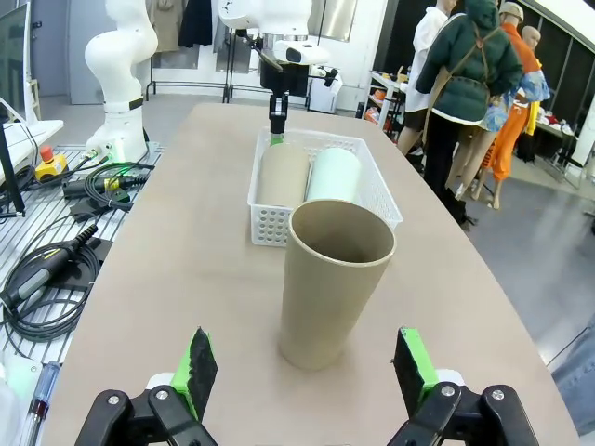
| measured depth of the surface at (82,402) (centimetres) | 24.8 |
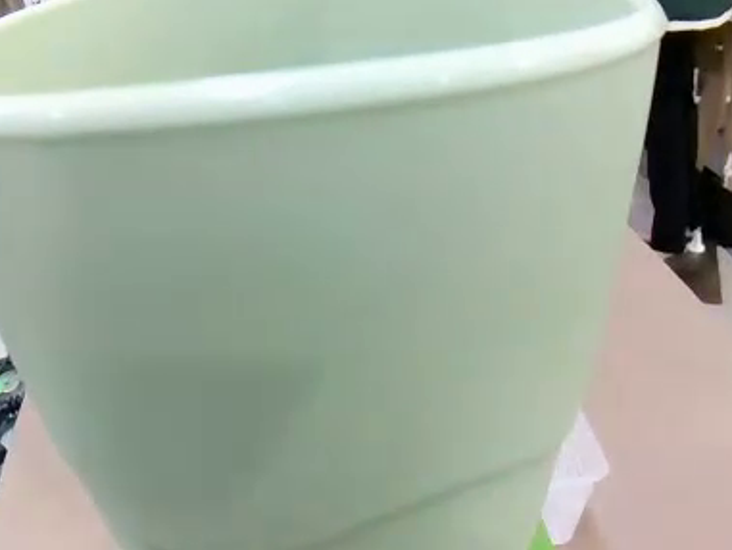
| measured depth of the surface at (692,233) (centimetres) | 204.9 |
